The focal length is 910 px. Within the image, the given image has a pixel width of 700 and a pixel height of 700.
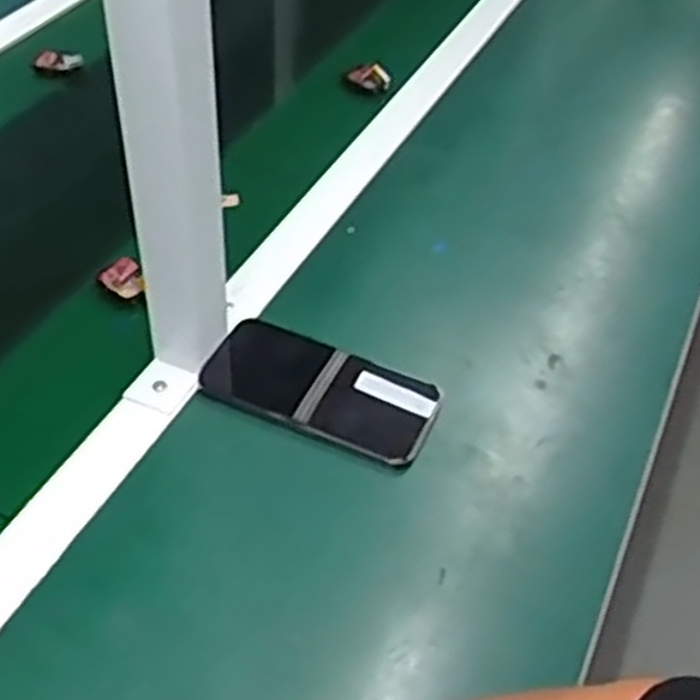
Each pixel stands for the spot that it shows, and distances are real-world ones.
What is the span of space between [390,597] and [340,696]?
0.213 ft

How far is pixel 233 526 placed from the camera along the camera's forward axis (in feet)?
1.787

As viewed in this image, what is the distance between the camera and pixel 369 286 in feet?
2.247

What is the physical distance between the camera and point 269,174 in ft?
2.905

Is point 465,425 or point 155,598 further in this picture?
point 465,425

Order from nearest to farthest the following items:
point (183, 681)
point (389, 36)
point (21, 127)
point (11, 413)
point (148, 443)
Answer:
point (183, 681) < point (148, 443) < point (11, 413) < point (21, 127) < point (389, 36)

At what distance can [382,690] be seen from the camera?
1.578ft

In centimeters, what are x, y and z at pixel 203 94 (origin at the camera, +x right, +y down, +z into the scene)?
(-8.0, -14.0, 50.4)

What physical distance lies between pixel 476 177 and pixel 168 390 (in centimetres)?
35.6

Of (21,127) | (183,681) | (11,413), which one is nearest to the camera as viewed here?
(183,681)

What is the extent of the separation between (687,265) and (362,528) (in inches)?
14.00

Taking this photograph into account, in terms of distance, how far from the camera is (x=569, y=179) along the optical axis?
790 mm

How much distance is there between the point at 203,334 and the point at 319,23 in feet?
3.256

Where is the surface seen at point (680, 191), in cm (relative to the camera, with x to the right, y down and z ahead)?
(27.4, -13.1, 77.1)

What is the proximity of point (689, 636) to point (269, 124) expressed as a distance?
874mm

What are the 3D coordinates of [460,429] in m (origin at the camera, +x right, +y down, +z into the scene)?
(0.073, 0.053, 0.606)

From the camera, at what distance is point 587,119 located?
952 millimetres

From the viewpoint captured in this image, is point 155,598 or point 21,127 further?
point 21,127

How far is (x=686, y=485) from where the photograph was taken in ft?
4.178

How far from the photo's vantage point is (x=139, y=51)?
471mm

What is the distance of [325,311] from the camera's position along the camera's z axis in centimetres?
66.0

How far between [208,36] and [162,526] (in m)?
0.280
